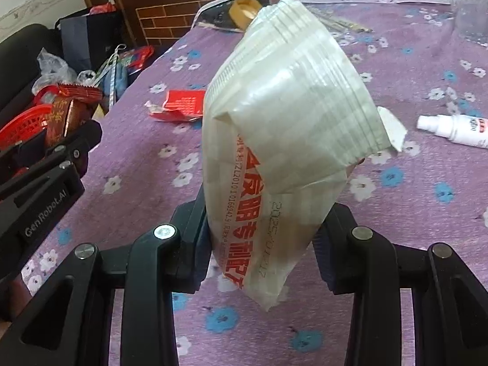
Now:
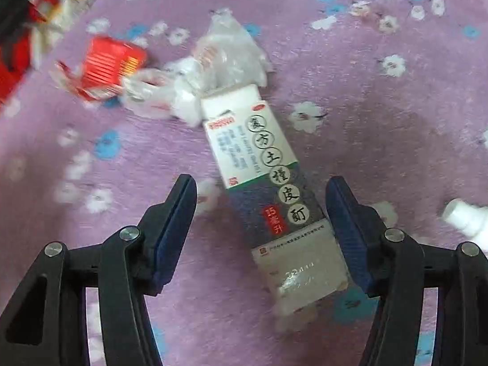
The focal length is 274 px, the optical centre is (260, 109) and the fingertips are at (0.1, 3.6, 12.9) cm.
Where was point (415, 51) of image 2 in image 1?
[374, 68]
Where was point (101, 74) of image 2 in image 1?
[186, 109]
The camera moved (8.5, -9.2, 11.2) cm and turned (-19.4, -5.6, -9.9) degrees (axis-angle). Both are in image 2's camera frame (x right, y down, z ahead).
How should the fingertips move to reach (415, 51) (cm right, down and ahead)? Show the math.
Match in image 1: (374, 68)
Lens distortion: too large to triangulate
Estimated depth ~ 19.7 cm
Right of the camera ~ 12.9 cm
Down from the camera ~ -4.8 cm
From the fingertips = (right, down, depth) - fingertips = (12.9, -4.8, 19.7) - (0.1, 3.6, 12.9) = (12.8, -8.4, 6.8) cm
Between the fingers? no
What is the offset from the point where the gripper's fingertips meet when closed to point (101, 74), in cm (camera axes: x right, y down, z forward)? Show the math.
Match in image 1: (186, 109)
Lens distortion: too large to triangulate
Estimated depth ~ 19.9 cm
Right of the camera ~ -13.2 cm
Down from the camera ~ -2.9 cm
From the fingertips = (right, down, depth) - fingertips = (-13.2, -2.9, 19.9) - (0.1, 3.6, 12.9) = (-13.3, -6.5, 7.0) cm
Between the fingers? no
